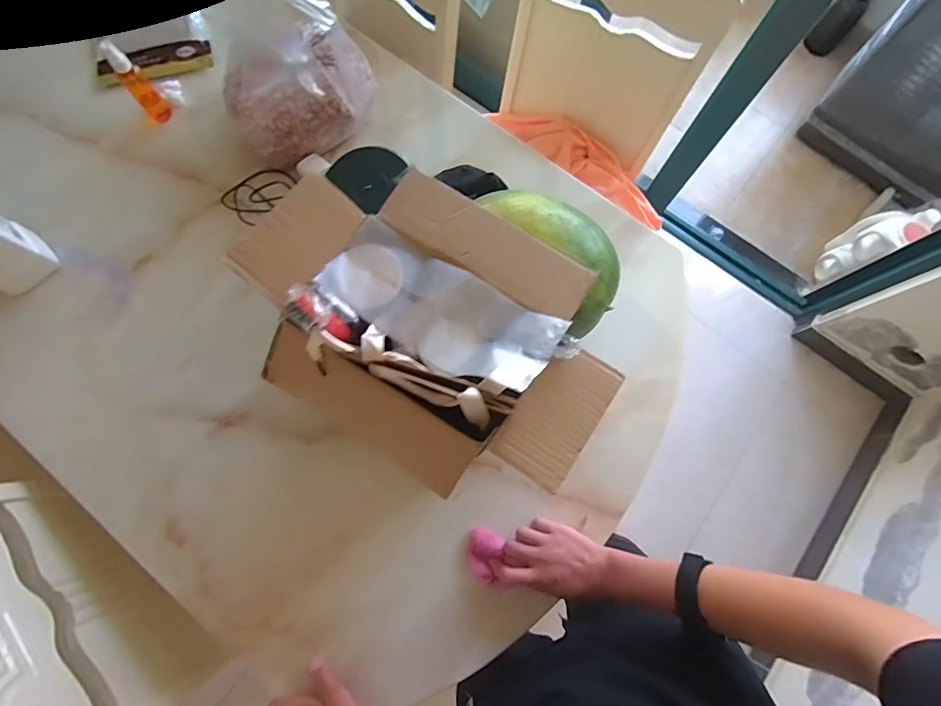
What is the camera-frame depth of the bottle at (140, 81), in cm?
68.1
